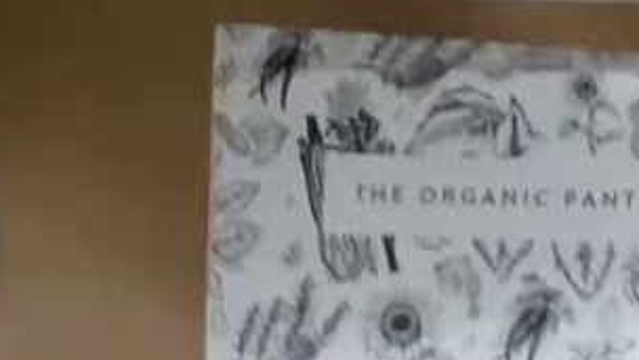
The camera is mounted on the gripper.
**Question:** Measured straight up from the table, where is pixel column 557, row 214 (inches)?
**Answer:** 7.4 inches

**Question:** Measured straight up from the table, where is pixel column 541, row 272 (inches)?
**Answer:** 7.4 inches

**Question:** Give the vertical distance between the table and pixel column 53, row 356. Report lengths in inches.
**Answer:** 0.0 inches

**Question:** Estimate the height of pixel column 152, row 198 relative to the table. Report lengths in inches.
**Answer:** 0.0 inches

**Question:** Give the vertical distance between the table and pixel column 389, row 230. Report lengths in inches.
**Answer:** 7.4 inches

